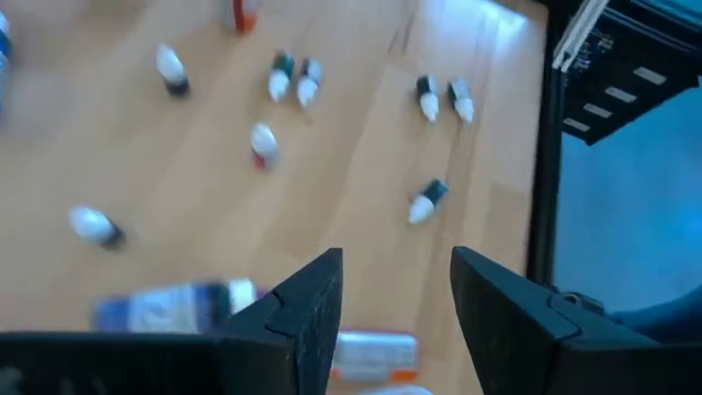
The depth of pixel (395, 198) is 32.9 cm.
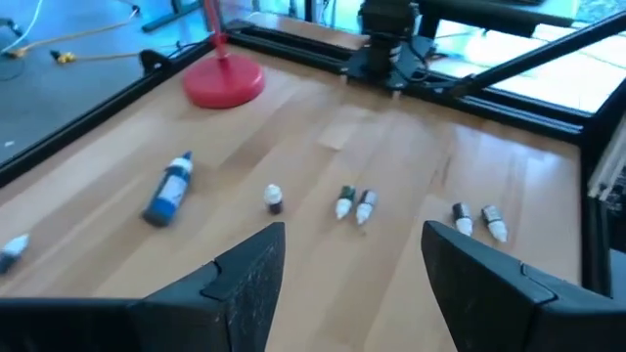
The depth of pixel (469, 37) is 74.3 cm.
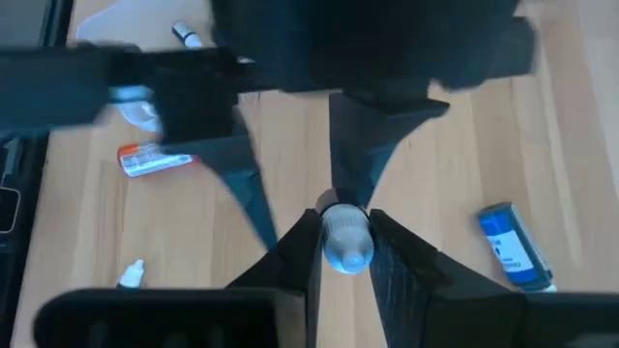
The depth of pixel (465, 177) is 33.5 cm.
